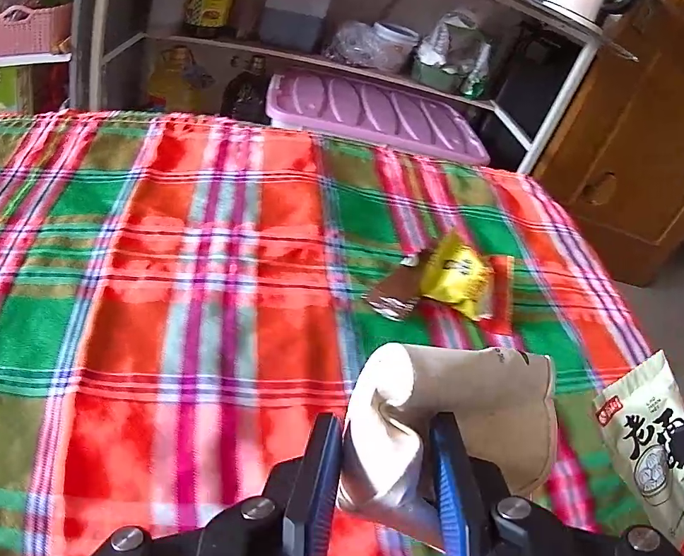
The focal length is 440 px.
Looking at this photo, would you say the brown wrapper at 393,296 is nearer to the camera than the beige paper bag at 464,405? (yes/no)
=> No.
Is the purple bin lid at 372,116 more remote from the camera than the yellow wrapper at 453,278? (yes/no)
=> Yes.
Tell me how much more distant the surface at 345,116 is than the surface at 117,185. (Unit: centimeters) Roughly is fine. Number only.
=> 66
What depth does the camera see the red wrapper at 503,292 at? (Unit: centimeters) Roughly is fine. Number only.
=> 26
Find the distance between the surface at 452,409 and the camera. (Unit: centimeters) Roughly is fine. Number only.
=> 11
